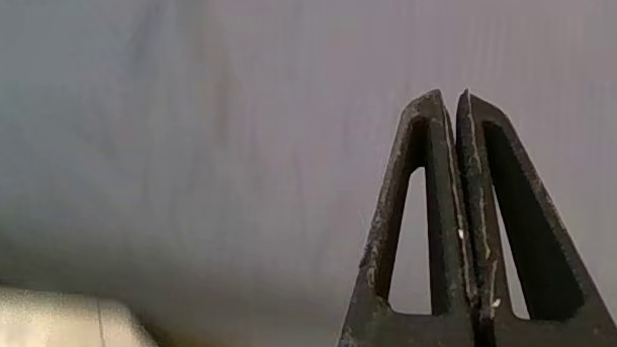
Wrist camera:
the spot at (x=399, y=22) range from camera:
0.348 m
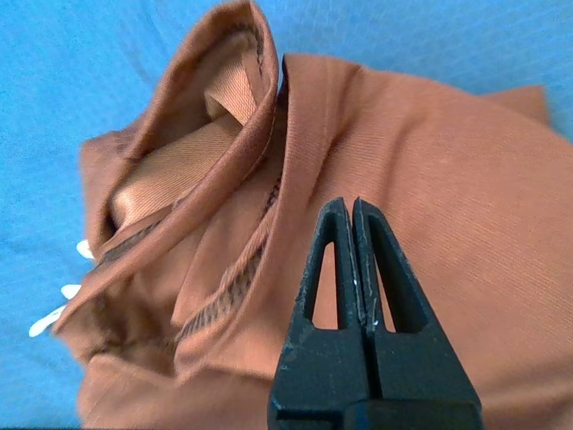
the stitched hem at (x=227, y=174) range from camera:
0.200 m
